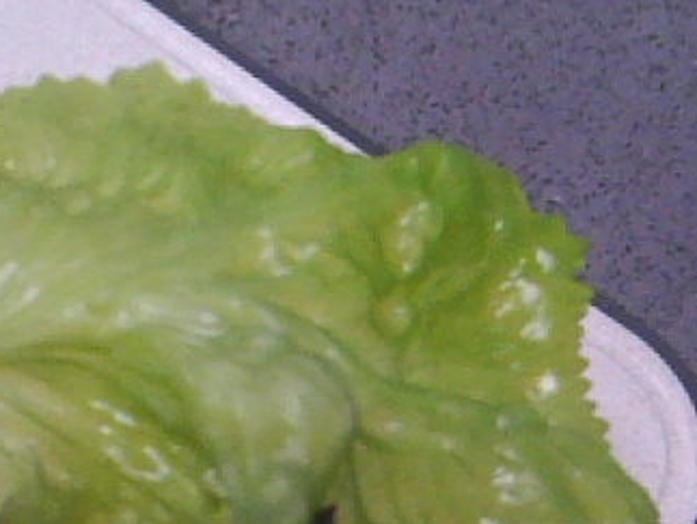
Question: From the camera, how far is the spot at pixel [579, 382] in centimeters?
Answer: The spot at pixel [579, 382] has a depth from the camera of 16.0 centimetres.

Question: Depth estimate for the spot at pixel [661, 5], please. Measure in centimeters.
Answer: In camera coordinates, the spot at pixel [661, 5] has a depth of 36.6 centimetres.

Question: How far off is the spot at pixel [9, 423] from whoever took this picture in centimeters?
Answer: The spot at pixel [9, 423] appears at a camera distance of 13.2 centimetres.

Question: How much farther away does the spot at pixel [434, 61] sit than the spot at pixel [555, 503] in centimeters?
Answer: The depth gap between the spot at pixel [555, 503] and the farther spot at pixel [434, 61] is 19.3 centimetres.

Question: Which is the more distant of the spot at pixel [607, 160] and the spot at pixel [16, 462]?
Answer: Of the two, the spot at pixel [607, 160] and the spot at pixel [16, 462], the farther is the spot at pixel [607, 160].

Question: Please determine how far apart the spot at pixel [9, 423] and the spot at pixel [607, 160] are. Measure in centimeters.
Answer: The spot at pixel [9, 423] and the spot at pixel [607, 160] are 23.6 centimetres apart.

